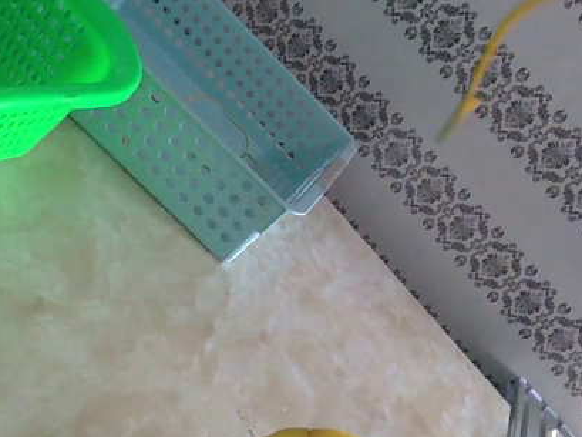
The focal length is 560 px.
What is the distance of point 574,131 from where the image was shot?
59.3 centimetres

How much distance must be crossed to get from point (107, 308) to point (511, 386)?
53.3 centimetres

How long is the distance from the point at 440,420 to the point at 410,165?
0.997 feet

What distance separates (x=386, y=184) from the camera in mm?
696

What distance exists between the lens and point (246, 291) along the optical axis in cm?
44.7

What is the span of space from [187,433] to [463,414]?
324mm

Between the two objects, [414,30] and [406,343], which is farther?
[414,30]

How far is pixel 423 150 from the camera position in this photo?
0.667 m

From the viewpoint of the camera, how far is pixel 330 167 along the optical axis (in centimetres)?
50.4

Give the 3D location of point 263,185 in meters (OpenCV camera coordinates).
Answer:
(-0.019, -0.023, 0.399)

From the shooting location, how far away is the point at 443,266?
691 millimetres

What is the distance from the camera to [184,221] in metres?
0.441

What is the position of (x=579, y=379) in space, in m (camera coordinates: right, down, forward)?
(0.350, 0.195, 0.655)

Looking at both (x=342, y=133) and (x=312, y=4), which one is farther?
(x=312, y=4)

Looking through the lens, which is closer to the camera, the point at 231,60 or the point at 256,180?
the point at 256,180

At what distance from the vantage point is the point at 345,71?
2.242 feet

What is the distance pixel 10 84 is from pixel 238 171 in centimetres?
16.9
